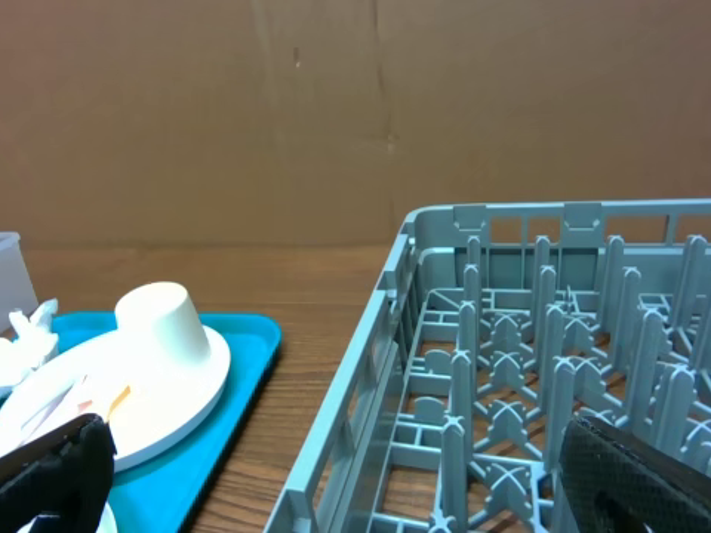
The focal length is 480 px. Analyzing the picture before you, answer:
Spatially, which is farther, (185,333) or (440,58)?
(440,58)

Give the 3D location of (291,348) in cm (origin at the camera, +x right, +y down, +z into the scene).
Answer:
(-6.1, 7.7, 45.1)

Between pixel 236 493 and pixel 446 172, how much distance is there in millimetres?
427

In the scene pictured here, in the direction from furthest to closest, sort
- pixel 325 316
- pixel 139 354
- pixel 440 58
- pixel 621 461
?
pixel 440 58 > pixel 325 316 > pixel 139 354 > pixel 621 461

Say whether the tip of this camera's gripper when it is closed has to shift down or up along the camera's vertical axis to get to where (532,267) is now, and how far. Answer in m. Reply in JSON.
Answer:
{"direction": "up", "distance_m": 0.034}

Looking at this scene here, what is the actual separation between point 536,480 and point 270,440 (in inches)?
7.08

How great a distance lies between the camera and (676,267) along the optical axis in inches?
16.25

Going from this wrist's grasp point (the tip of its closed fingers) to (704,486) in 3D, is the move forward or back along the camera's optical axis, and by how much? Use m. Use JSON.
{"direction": "back", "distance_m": 0.029}

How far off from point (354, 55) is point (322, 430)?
0.464 m

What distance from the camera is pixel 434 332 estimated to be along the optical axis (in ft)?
1.385

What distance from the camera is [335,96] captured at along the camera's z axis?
577mm

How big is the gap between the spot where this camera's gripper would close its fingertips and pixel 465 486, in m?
0.193

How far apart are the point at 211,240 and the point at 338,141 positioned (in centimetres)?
25.5

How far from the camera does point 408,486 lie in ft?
0.980

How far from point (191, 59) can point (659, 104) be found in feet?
1.764

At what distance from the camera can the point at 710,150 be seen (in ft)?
1.691

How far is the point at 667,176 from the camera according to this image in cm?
53.6

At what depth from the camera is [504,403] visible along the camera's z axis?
341 mm

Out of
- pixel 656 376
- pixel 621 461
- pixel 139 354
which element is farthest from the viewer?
pixel 139 354

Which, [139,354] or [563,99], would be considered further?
[563,99]

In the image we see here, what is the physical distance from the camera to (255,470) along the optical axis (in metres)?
0.323

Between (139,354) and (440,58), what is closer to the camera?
(139,354)

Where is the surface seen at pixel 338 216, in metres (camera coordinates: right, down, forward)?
(-0.024, -0.067, 0.647)

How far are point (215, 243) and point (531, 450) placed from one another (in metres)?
0.545

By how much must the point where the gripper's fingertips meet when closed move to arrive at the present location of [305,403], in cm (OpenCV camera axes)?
(-3.6, 7.4, 28.5)

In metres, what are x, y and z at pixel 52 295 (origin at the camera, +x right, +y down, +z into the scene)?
(-0.405, 0.039, 0.623)

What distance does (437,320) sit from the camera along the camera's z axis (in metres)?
0.436
